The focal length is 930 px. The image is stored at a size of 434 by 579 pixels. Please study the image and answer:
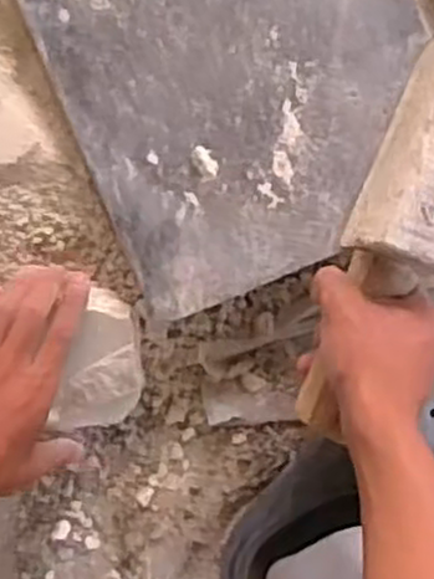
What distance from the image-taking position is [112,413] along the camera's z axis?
2.115ft

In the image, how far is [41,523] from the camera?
0.67 metres

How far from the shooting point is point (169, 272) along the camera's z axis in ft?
2.00

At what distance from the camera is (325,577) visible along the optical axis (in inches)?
24.06

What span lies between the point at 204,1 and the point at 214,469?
0.32 meters

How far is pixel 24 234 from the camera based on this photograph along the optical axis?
2.056ft

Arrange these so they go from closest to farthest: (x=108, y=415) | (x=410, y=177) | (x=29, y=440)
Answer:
(x=410, y=177), (x=29, y=440), (x=108, y=415)

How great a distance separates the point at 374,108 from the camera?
0.63 m

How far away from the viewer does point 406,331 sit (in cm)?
52.6

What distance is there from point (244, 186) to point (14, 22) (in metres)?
0.18

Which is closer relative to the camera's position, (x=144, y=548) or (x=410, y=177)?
(x=410, y=177)

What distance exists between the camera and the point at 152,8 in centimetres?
61.1

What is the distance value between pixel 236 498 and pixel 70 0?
1.187 ft

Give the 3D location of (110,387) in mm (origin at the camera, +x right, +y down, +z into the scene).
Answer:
(-73, 67, 633)

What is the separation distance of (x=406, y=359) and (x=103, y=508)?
0.914ft

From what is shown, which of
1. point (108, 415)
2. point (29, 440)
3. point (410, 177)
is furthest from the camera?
point (108, 415)

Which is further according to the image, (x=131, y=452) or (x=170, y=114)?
(x=131, y=452)

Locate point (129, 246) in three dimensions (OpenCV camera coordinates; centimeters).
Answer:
(-5.7, -2.8, 61.0)

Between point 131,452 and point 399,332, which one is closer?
point 399,332

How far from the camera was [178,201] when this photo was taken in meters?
0.61

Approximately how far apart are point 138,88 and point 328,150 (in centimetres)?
13.2

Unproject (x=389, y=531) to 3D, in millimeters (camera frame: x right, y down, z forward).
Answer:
(85, 119, 451)

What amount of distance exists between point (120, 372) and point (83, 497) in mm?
112
